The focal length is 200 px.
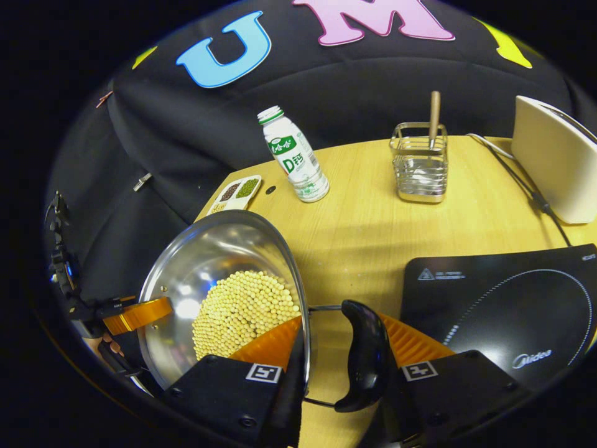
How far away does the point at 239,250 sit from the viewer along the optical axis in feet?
0.782

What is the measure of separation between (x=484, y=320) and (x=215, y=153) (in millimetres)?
864

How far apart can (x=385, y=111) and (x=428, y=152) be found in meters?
0.393

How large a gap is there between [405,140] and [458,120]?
0.357 metres

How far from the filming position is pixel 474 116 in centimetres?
33.3

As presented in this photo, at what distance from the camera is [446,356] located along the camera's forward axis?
0.051m

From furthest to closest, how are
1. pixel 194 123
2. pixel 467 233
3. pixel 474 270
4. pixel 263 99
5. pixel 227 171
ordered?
1. pixel 227 171
2. pixel 194 123
3. pixel 263 99
4. pixel 467 233
5. pixel 474 270

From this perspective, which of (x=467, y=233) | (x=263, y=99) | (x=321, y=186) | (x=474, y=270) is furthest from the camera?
(x=263, y=99)

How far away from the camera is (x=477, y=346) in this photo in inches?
3.24

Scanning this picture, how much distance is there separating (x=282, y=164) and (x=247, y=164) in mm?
451

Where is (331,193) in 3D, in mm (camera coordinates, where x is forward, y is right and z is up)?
(376, 62, 66)

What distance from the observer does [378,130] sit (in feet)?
1.711

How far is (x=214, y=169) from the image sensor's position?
772mm

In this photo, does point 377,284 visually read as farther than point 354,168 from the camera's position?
No

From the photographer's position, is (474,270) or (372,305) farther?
(372,305)

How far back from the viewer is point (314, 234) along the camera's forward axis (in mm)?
327

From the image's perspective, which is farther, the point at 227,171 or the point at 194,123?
the point at 227,171

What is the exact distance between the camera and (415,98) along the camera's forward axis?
38.8 centimetres

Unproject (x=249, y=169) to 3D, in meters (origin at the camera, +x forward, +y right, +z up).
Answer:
(0.686, -0.182, 0.219)

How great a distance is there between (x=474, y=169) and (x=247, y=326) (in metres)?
0.451

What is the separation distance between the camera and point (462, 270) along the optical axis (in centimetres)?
13.4

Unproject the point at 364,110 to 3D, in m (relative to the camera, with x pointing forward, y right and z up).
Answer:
(0.480, 0.173, 0.385)

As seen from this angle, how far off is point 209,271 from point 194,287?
0.040 meters
